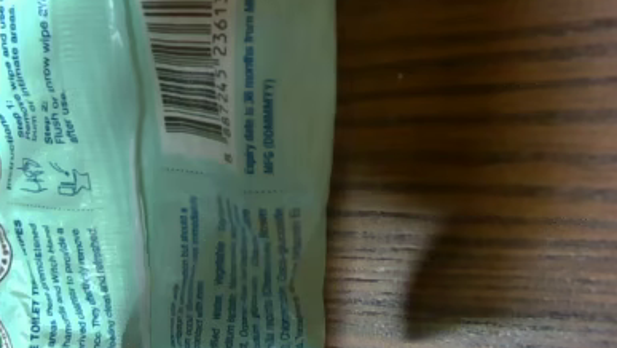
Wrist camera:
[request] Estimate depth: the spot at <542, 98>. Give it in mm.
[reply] Estimated at 83 millimeters.
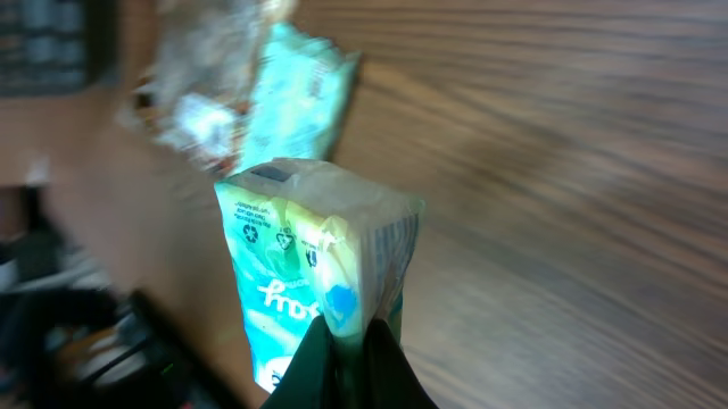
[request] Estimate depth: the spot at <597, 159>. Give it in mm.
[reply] Estimated at 167 millimeters.
